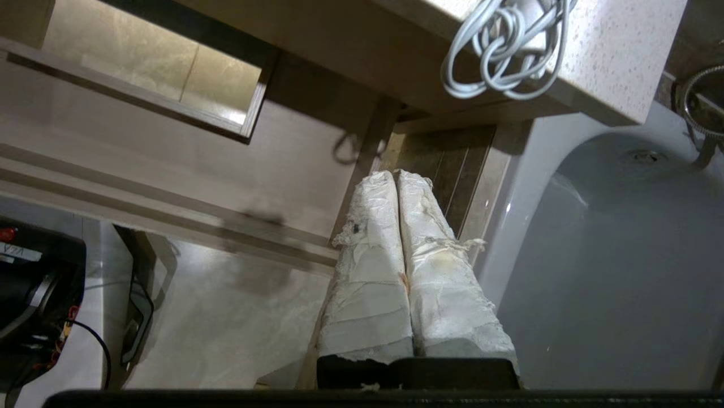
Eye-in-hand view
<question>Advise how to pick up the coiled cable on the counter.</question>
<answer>Grip several of the loops together and lift gently so the coil doesn't unravel or snag.</answer>
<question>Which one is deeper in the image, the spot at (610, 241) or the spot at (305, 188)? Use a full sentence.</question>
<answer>Between the spot at (305, 188) and the spot at (610, 241), the more distant from the lens is the spot at (610, 241).</answer>
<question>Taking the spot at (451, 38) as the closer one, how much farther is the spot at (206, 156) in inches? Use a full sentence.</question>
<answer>The spot at (206, 156) is more remote from the camera than the spot at (451, 38) by 17.1 in.</answer>
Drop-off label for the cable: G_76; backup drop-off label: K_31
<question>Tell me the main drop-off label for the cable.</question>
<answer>The main drop-off label for the cable is G_76.</answer>
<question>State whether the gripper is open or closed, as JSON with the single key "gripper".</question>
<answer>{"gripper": "closed"}</answer>
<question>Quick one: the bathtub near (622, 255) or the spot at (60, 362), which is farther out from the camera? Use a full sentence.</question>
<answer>Between the bathtub near (622, 255) and the spot at (60, 362), the one that lies farther from the camera is the bathtub near (622, 255).</answer>
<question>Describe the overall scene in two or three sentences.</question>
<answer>The view looks down into a bathroom, with a white bathtub on the right and a speckled countertop holding a coiled pale cable at the top. Two gripper fingers wrapped in worn white material reach in from the bottom edge. On the left are a light-coloured floor, a doorway-like panel with a lit opening, and some dark equipment with wires.</answer>
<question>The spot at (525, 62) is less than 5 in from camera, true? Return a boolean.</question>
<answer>False</answer>
